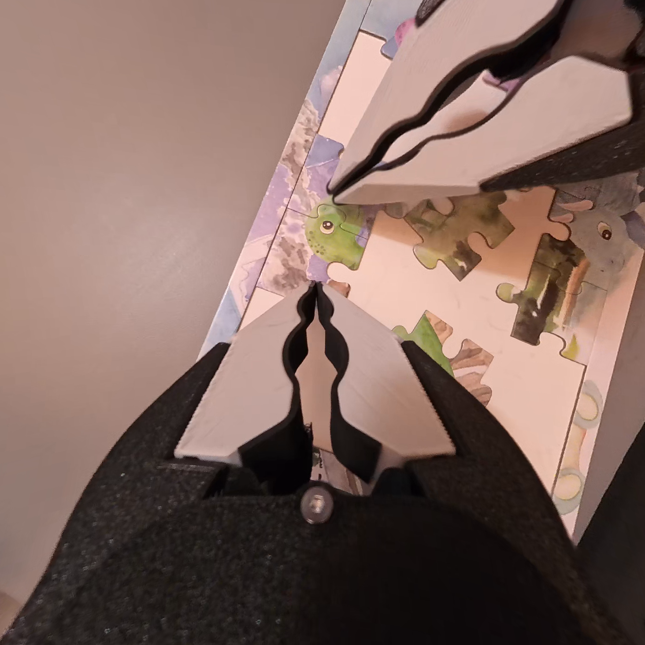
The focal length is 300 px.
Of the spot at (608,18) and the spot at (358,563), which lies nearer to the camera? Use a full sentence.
Weighing the spot at (608,18) against the spot at (358,563) for camera distance, the nearer is the spot at (358,563).
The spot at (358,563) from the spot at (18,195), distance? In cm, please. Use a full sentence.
The actual distance between the spot at (358,563) and the spot at (18,195) is close to 21.3 cm.
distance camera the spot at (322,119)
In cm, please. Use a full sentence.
Measured from the camera, the spot at (322,119) is 16.2 cm away.
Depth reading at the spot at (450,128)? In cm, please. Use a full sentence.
The picture puts the spot at (450,128) at a depth of 16.7 cm.
